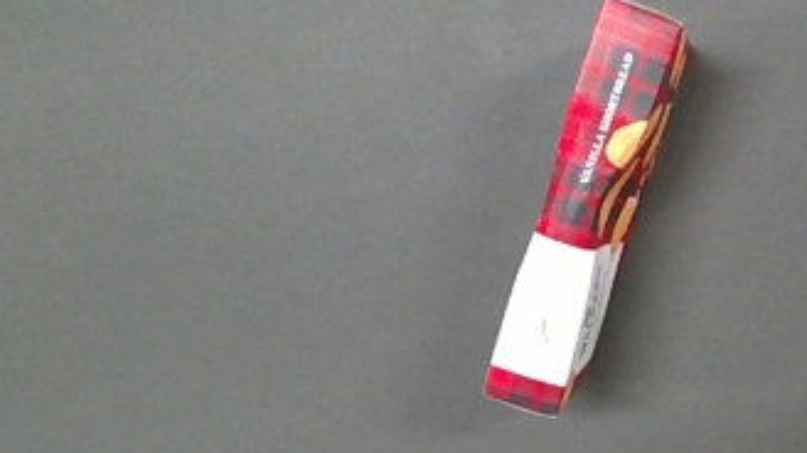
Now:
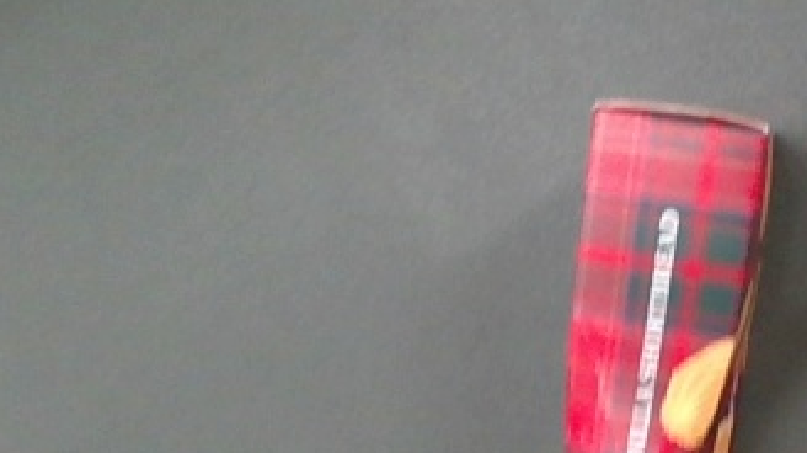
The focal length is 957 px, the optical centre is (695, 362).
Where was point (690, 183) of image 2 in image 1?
[641, 42]
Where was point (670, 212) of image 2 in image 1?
[629, 54]
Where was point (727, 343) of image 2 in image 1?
[644, 122]
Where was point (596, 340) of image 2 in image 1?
[582, 107]
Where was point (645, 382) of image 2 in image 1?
[602, 132]
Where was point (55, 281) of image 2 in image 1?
[250, 42]
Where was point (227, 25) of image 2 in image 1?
out of view
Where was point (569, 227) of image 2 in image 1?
[567, 75]
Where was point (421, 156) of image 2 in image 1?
[491, 15]
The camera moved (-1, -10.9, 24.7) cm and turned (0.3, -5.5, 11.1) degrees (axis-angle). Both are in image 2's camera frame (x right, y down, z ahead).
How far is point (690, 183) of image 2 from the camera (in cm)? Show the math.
Same point in image 1: (641, 42)
Lens distortion: small
With the camera's turn undone = (641, 42) rotated by (-0.3, 5.5, -11.1) degrees = (673, 56)
Shift in y = 56 − 183 = -127 px
Pixels from centre = 56 − 362 = -306 px
Depth = (focal length × move down − pixels from centre × move ahead) ÷ shift = (957 × (-10.9) − (-306) × 24.7) ÷ (-127) = (-10431.3 − (-7558.2)) ÷ (-127) = -2873.1 ÷ (-127) = 22.6 cm
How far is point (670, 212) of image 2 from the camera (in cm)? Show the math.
Same point in image 1: (629, 54)
Lens distortion: small
With the camera's turn undone = (629, 54) rotated by (-0.3, 5.5, -11.1) degrees = (663, 70)
Shift in y = 70 − 212 = -142 px
Pixels from centre = 70 − 362 = -292 px
Depth = (focal length × move down − pixels from centre × move ahead) ÷ shift = (957 × (-10.9) − (-292) × 24.7) ÷ (-142) = (-10431.3 − (-7212.4)) ÷ (-142) = -3218.9 ÷ (-142) = 22.7 cm
